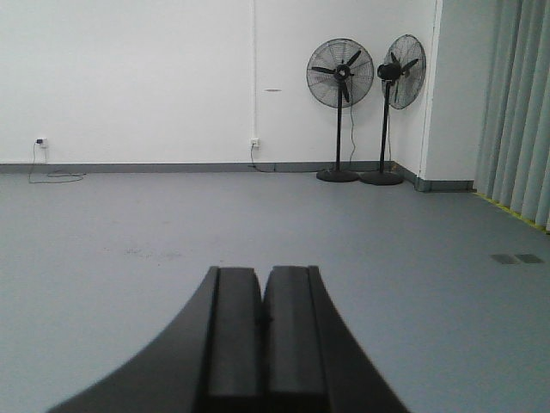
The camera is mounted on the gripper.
Query: Is the spot at (154,145) farther from the camera than the spot at (322,203), or is it the other way around?
Result: the spot at (154,145)
Query: How far apart, point to point, are the spot at (205,39) and the spot at (405,221) in metres? A rough figure will do.
Result: 2.3 m
Query: Looking at this photo, what's the depth of the spot at (203,132) in metres? A rough figure will do.
Result: 4.0 m
Query: Which of the spot at (405,221) and the spot at (331,70) is at the greater distance from the camera?
Result: the spot at (331,70)
